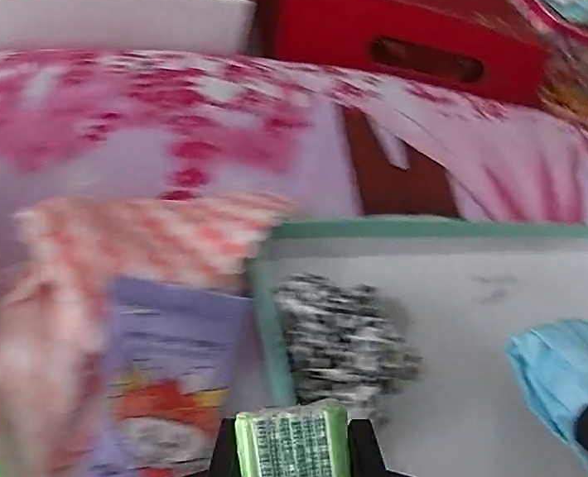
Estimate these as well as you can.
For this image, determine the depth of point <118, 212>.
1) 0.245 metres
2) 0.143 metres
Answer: 1
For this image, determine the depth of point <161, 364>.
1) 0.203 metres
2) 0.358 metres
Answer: 1
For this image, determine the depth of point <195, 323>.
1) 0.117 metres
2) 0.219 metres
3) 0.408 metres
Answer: 2
